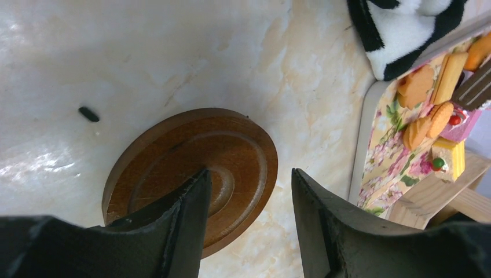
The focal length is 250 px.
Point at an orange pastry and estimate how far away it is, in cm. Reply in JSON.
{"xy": [416, 83], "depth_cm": 22.7}
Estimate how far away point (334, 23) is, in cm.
16.1
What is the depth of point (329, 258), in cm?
7.4
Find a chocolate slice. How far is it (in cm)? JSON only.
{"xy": [471, 95], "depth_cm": 29.3}
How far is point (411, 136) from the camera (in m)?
0.273
